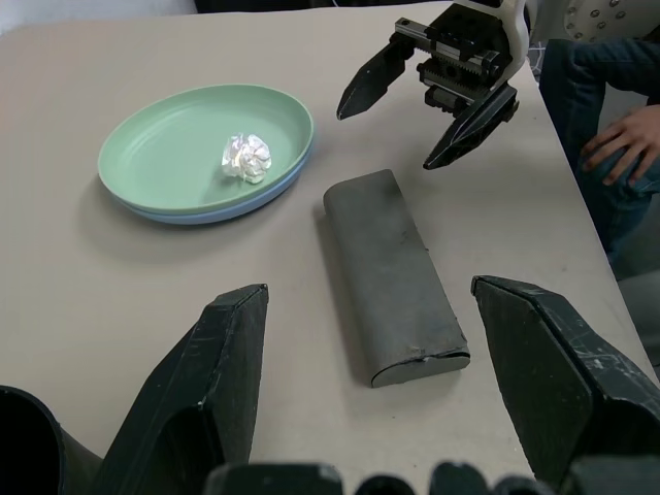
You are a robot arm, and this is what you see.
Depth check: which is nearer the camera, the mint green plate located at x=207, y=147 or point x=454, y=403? Point x=454, y=403 is in front.
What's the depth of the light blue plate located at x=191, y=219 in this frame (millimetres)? It's about 311 millimetres away.
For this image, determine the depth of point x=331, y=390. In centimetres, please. 23.8 centimetres from the camera.
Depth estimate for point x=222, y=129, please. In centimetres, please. Its depth is about 39.6 centimetres.
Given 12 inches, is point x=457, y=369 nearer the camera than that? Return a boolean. true
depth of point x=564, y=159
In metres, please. That's 0.340 metres.
